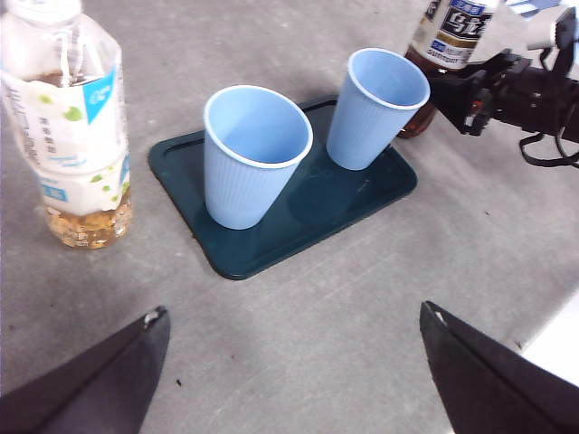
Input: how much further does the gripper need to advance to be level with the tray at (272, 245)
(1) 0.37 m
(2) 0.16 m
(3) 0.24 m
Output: 3
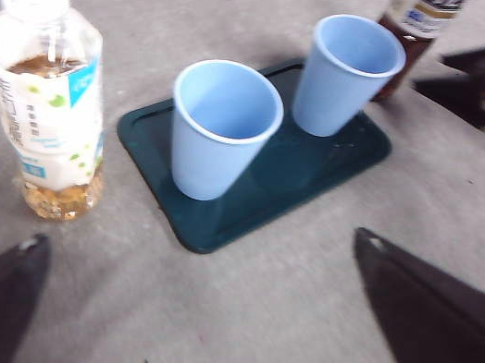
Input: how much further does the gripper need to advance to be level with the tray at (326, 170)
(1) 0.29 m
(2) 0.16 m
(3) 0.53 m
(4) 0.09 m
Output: 1
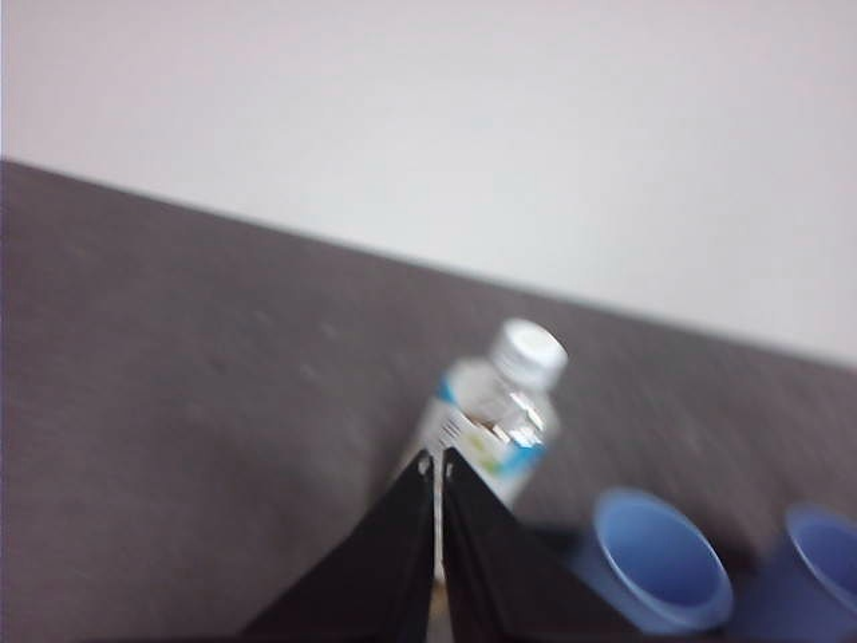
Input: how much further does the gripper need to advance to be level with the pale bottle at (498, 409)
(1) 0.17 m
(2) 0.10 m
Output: 1
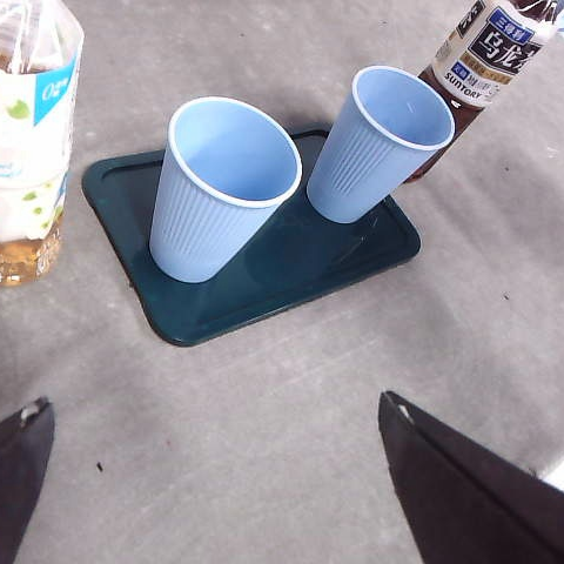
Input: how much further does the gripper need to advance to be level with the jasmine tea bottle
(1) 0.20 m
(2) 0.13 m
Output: 2
